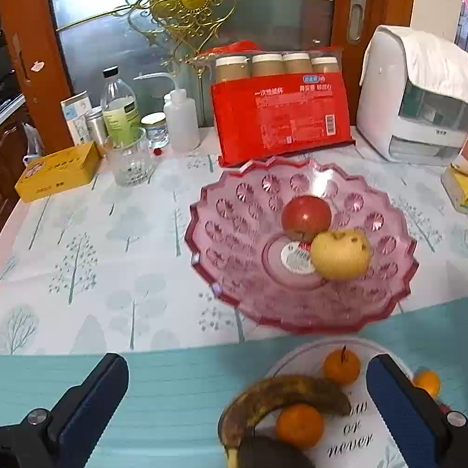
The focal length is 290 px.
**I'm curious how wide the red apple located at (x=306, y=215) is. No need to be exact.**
64 mm.

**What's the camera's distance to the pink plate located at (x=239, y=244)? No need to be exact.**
369 mm.

